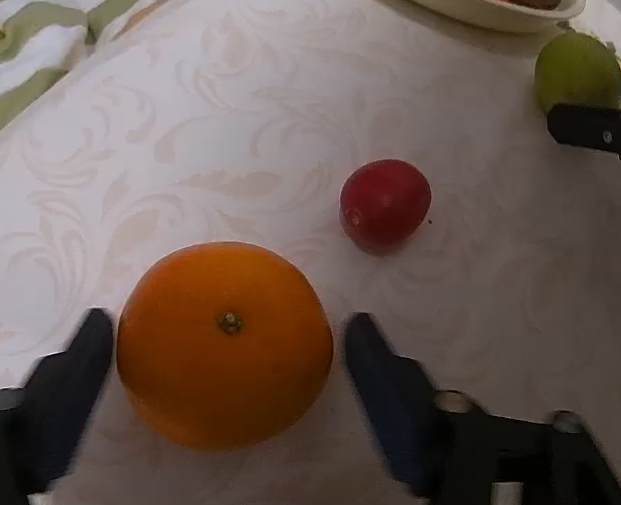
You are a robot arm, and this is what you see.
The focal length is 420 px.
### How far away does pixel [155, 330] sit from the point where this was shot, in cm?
9.2 cm

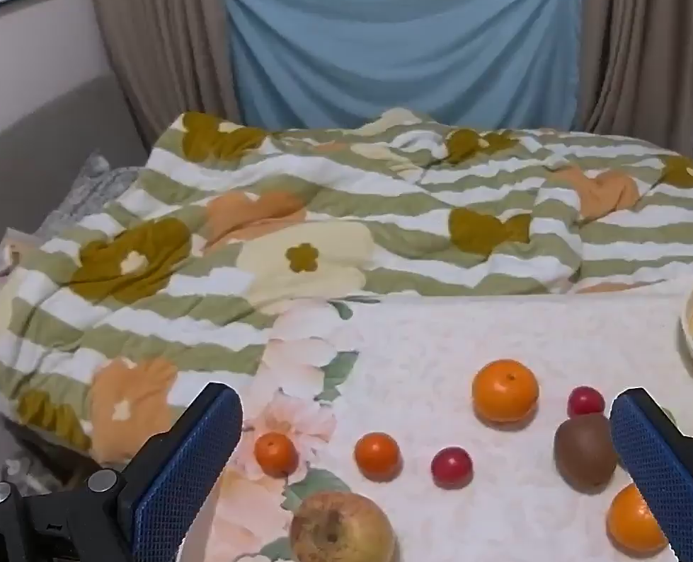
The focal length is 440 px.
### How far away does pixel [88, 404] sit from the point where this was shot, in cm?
71.1 cm

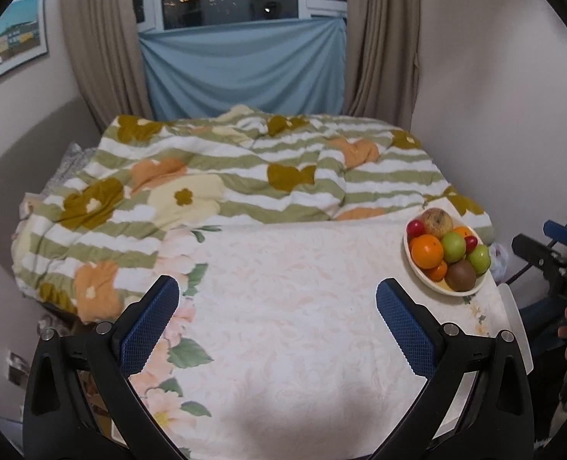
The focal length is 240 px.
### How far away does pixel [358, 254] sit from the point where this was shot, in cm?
40.2 cm

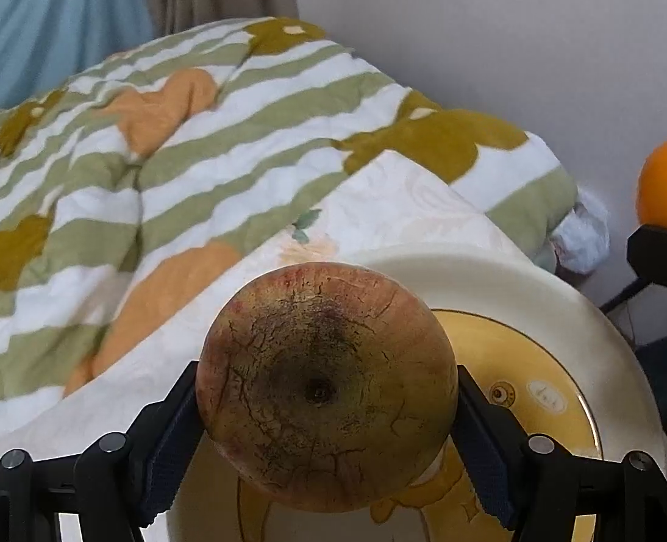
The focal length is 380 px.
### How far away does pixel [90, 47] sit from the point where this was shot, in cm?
86.7 cm

